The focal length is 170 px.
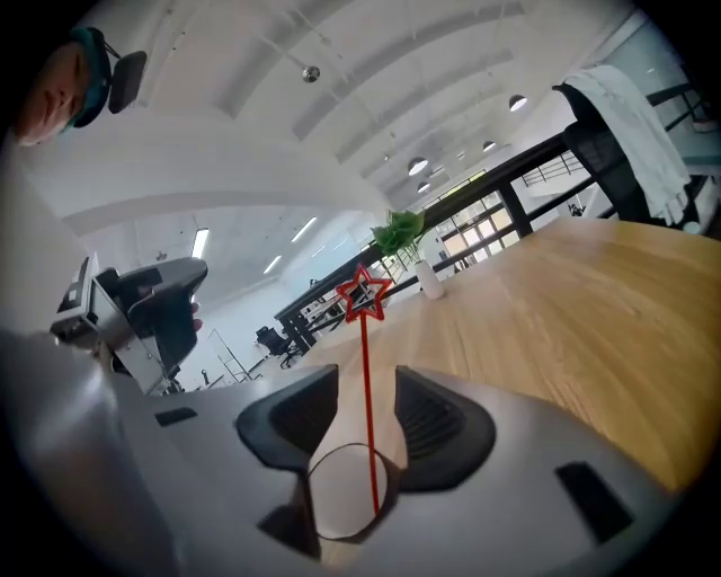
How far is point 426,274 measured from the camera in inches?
19.11

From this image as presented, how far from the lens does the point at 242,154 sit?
137.3cm

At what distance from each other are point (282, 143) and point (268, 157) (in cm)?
83.1

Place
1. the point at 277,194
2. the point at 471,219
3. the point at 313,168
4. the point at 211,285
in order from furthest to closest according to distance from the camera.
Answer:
the point at 471,219 > the point at 211,285 > the point at 313,168 > the point at 277,194

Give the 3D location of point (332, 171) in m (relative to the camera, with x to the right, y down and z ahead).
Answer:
(-0.714, -2.577, 3.472)

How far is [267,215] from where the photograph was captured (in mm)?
4169

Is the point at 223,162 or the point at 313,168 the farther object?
the point at 313,168

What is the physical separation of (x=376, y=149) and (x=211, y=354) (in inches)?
316.20

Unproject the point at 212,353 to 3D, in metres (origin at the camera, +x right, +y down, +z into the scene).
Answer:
(-4.867, 2.232, 4.170)

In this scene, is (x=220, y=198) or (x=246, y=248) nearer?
(x=220, y=198)

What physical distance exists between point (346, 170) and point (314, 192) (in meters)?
2.787

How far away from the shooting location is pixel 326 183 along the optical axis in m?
2.876

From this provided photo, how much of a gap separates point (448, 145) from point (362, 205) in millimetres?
4661

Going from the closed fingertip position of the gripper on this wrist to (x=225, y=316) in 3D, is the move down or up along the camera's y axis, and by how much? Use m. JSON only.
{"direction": "down", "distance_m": 1.120}

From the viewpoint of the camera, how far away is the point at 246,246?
4840 mm

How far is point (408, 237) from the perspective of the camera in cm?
44.6

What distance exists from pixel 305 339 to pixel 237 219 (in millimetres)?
4039

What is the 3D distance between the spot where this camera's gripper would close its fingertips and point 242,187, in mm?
1834

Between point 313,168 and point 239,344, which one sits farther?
point 239,344

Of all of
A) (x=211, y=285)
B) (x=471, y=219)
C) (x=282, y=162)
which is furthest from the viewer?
(x=471, y=219)

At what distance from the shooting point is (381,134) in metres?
3.502

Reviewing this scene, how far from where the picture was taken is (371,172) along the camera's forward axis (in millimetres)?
5167

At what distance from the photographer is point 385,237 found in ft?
1.476

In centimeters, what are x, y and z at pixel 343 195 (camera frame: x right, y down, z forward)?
(-43.0, -181.6, 325.4)

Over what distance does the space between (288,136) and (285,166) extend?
1.151 metres

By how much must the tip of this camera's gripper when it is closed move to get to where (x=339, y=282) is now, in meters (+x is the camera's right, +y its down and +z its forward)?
(-0.131, -0.062, 0.855)

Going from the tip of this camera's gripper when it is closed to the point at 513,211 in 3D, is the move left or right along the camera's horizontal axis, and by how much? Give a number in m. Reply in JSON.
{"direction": "right", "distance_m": 0.622}
